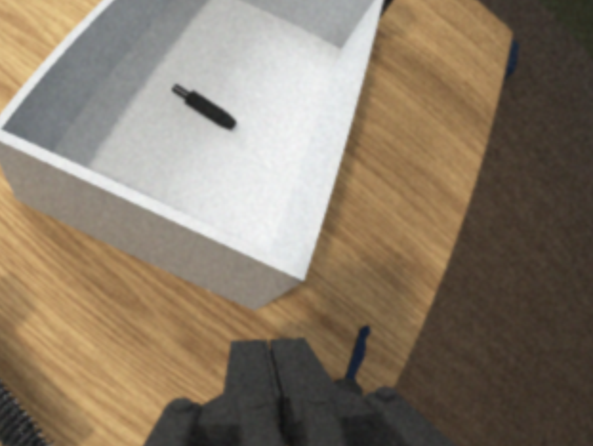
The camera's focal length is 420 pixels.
Prompt: From this vantage point, how far off is the bin located at (145, 136) in inches?
Response: Approx. 8.4 inches

Prompt: Which object lies further away from the lens, the key located at (355, 363) or point (519, 130)?
Response: Point (519, 130)

Prompt: How far is the plug located at (204, 107) from where the picture was taken in inches?
Response: Approx. 8.8 inches

Prompt: What's the depth to point (572, 157) in inches?
Response: Approx. 91.6 inches

Prompt: farther from camera: point (294, 4) or point (69, 27)?
Response: Point (294, 4)

Prompt: the camera and point (395, 157) less than 5.3 inches apart?
Response: No

Prompt: i need the depth for point (424, 328)
Answer in inches.
Response: Approx. 53.7 inches

